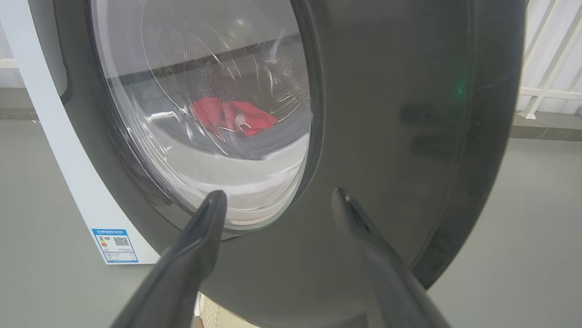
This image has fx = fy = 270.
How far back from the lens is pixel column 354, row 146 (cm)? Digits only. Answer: 15.0
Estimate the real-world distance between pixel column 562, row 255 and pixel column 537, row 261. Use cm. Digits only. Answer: 10.2
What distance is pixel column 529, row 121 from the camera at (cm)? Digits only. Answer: 145.8
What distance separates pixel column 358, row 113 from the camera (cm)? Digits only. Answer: 14.0
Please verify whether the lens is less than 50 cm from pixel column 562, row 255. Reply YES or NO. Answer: NO
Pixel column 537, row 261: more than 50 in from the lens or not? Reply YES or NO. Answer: NO
